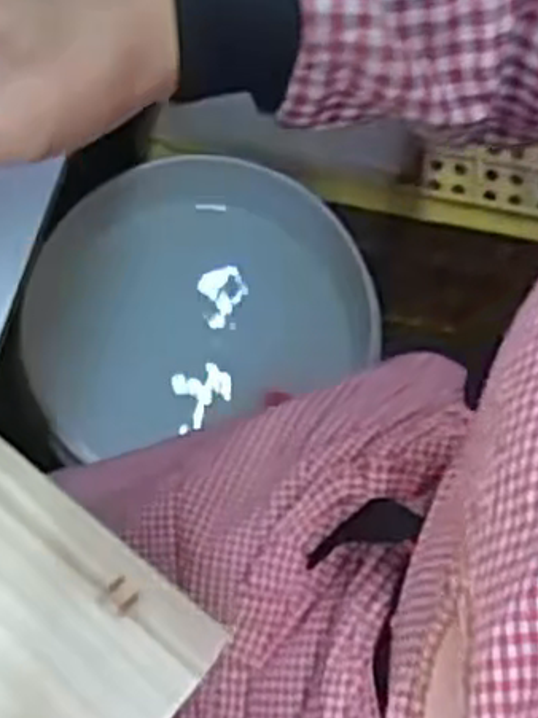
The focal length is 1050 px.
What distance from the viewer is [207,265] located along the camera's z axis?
2.617ft

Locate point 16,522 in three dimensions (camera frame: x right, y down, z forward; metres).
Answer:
(-0.090, 0.057, 0.381)

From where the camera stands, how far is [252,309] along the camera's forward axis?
2.663 feet

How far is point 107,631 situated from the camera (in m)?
0.370

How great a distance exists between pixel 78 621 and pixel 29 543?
3.2 centimetres

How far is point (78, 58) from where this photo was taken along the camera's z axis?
0.320 meters

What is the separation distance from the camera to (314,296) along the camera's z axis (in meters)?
0.815

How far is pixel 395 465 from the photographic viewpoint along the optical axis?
479mm

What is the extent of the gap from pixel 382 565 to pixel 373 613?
19 millimetres

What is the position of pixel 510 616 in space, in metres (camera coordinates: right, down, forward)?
(0.048, 0.051, 0.230)

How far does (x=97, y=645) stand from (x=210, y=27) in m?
0.212

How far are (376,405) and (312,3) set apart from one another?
23.7cm

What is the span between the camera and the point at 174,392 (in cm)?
81.8

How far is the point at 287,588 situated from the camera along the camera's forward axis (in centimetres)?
48.2

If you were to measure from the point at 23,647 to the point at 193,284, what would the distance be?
18.10 inches

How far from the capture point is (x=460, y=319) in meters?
1.073

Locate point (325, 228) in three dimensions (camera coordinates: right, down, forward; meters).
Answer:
(0.043, -0.100, 0.800)

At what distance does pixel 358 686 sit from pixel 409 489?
9.0 centimetres
